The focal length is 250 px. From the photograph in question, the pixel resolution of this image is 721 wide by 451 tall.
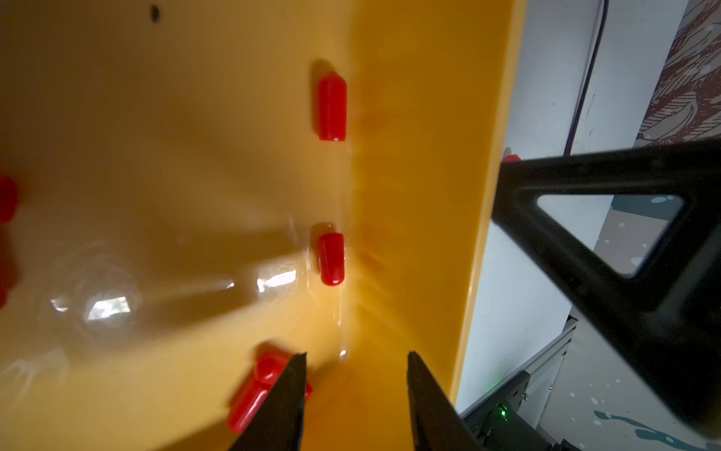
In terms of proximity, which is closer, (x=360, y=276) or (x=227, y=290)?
(x=227, y=290)

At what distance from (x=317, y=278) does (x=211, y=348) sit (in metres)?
0.051

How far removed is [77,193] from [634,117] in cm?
54.9

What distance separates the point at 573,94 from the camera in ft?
0.737

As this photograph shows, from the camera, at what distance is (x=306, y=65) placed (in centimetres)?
9.5

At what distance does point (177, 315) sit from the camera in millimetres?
95

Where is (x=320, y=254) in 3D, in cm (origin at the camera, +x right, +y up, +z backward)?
(-1.8, -1.5, -12.0)

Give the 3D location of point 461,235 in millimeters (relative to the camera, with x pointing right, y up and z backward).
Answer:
(34, -4, -83)

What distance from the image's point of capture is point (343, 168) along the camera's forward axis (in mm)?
115

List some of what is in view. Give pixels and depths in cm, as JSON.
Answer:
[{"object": "box wall", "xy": [409, 195], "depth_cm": 9.5}]

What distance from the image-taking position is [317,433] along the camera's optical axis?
135 mm

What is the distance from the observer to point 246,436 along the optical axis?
0.060 meters

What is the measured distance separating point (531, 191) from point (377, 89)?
0.233ft

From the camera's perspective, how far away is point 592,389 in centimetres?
49.3

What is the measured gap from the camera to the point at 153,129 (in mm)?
76

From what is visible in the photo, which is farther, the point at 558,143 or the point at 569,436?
the point at 569,436

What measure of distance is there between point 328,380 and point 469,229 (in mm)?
120

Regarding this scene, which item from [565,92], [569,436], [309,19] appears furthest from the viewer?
[569,436]
